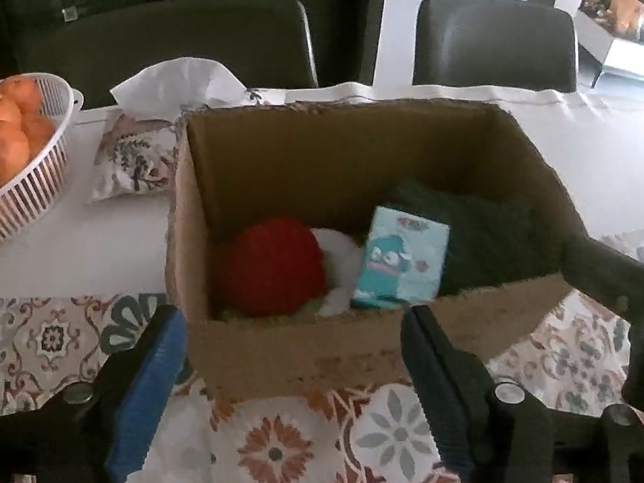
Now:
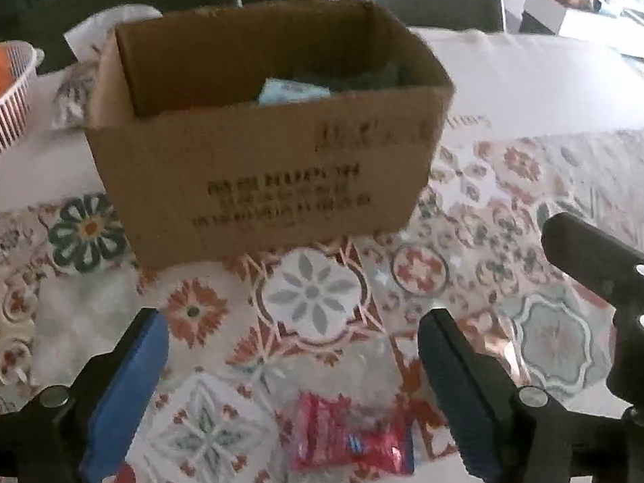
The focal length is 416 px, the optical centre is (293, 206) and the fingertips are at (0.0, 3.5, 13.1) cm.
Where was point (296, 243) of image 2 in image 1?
[387, 379]
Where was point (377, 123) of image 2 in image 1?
[514, 309]
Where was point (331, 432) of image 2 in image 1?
out of view
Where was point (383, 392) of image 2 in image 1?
out of view
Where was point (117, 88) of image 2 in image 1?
[193, 212]
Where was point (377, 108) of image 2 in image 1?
[519, 301]
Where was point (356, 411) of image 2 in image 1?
out of view
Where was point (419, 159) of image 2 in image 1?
[537, 318]
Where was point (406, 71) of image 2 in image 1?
[537, 209]
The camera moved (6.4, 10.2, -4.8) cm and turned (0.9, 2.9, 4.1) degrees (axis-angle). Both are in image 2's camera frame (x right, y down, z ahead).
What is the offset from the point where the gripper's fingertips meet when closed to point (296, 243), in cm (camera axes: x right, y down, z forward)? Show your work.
Same point in image 1: (387, 379)
Lens distortion: too large to triangulate
Estimated depth ≈ 34.0 cm
Right of the camera = (x − centre x) × depth ÷ focal length = (296 − 293) × 34.0 ÷ 416 = 0.2 cm
Down from the camera = (y − centre y) × depth ÷ focal length = (243 − 206) × 34.0 ÷ 416 = 3.0 cm
From the fingertips = (right, down, depth) − fingertips = (0.2, 3.0, 34.0) − (0.0, 3.5, 13.1) = (0.2, -0.5, 20.9) cm
Between the fingers? no
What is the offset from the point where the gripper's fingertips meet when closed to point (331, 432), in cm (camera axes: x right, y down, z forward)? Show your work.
Same point in image 1: out of view, so can't triangulate
Estimated depth ≈ 22.6 cm
Right of the camera ≈ 2.3 cm
Down from the camera ≈ 13.8 cm
From the fingertips = (right, down, depth) − fingertips = (2.3, 13.8, 22.6) − (0.0, 3.5, 13.1) = (2.3, 10.3, 9.5) cm
Between the fingers? no
